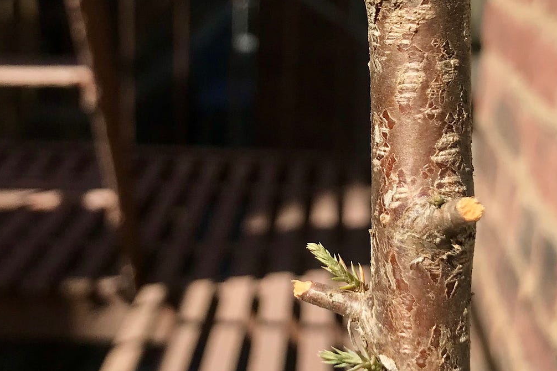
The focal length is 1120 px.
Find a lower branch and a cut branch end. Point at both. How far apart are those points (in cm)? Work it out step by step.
Lower branch: at (331, 298), depth ≈ 27.0 cm
Cut branch end: at (458, 214), depth ≈ 23.6 cm
Difference across the image ≈ 3.1 cm
Depth difference = 27.0 − 23.6 = 3.4 cm
Straight-line distance = √(difference across the image² + depth difference²) = √(3.1² + 3.4²) = 4.6 cm
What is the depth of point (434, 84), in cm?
24.9
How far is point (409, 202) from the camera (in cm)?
25.1
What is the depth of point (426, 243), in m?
0.251
